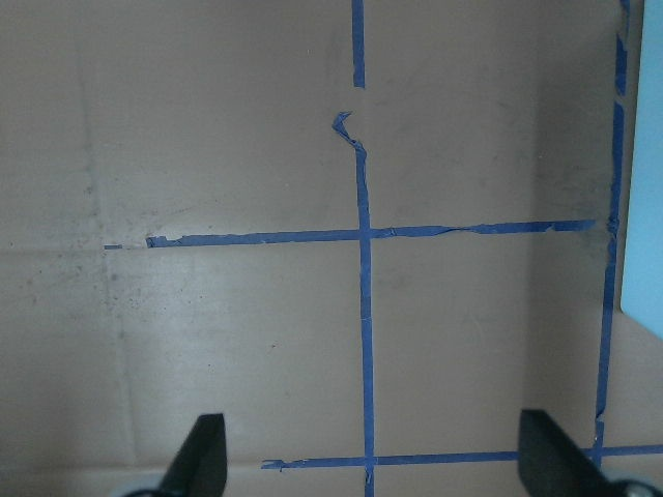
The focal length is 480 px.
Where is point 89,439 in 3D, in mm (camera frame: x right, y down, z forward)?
(-260, 203, 499)

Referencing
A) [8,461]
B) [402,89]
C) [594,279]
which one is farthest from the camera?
[8,461]

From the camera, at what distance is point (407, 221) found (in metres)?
0.46

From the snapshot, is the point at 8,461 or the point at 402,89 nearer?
the point at 402,89

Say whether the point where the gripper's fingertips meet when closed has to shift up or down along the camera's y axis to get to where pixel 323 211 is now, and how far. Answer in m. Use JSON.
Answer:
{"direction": "up", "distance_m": 0.092}

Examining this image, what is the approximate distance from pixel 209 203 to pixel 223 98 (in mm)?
97

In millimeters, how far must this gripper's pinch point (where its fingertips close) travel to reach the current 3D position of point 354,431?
361

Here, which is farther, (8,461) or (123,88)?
(8,461)

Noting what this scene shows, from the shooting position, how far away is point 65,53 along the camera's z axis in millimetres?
430

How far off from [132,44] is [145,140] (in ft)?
0.28

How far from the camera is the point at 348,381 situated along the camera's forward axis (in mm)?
486

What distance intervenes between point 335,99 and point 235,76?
92mm

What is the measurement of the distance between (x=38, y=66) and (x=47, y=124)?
0.169ft

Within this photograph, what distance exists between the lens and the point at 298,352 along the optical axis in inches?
18.91

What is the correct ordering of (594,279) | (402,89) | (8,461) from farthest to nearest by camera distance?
(8,461), (594,279), (402,89)

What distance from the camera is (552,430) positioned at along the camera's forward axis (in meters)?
0.13

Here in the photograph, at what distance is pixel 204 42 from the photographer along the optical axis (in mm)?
428

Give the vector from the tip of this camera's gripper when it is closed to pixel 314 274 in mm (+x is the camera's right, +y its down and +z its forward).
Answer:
(-33, -31, 306)

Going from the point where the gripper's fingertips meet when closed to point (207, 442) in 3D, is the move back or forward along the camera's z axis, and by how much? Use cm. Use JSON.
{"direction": "back", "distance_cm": 3.3}

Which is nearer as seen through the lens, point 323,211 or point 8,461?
point 323,211

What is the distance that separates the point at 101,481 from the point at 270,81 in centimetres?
45.1

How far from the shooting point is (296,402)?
49.0 cm

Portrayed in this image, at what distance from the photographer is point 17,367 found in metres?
0.48

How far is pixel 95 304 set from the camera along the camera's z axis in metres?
0.47

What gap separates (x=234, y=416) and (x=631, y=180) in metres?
0.45

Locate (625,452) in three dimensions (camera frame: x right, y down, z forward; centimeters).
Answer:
(30.2, 21.8, 49.9)

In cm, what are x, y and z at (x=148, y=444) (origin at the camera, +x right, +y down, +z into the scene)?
(-19.8, 20.9, 50.0)
